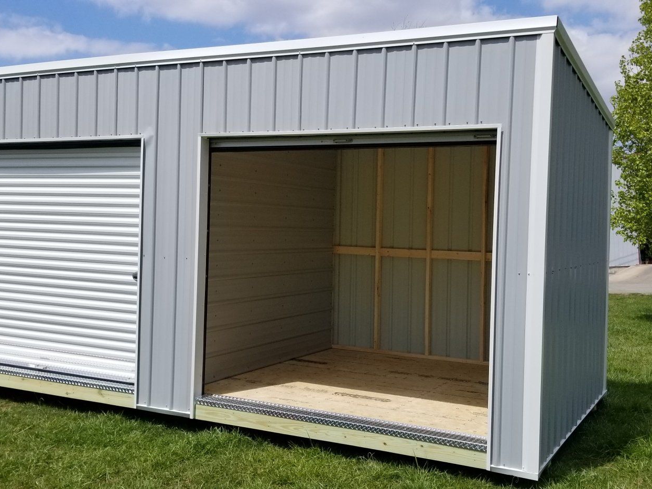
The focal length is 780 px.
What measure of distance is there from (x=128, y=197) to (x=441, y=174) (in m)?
3.31

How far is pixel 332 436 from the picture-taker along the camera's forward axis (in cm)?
497

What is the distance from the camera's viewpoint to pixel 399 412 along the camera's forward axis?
211 inches

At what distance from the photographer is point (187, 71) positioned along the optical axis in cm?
548

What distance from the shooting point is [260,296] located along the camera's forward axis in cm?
695

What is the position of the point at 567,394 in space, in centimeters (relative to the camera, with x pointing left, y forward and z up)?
(-161, 518, -100)

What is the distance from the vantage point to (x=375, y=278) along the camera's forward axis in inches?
322

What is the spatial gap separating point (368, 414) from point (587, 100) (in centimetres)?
275

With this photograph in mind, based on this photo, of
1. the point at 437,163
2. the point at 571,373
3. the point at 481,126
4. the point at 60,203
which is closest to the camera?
the point at 481,126

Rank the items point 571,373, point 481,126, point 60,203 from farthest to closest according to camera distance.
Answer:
point 60,203 > point 571,373 > point 481,126

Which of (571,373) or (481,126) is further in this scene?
(571,373)

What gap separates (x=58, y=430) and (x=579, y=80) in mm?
4301

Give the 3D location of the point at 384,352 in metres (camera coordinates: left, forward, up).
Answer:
(-0.60, 8.06, -1.12)

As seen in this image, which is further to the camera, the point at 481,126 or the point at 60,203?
the point at 60,203

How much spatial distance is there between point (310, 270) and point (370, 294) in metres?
0.77

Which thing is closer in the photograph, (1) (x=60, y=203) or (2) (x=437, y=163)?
(1) (x=60, y=203)

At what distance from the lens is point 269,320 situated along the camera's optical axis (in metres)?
7.11

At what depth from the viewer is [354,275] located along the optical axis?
8277 mm

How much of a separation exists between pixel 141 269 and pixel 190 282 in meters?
0.48

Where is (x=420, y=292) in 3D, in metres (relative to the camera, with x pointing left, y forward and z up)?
(-0.97, 8.01, -0.49)

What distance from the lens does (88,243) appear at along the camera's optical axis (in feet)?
20.2

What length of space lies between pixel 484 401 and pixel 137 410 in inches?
102

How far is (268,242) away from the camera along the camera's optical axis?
7.03 meters
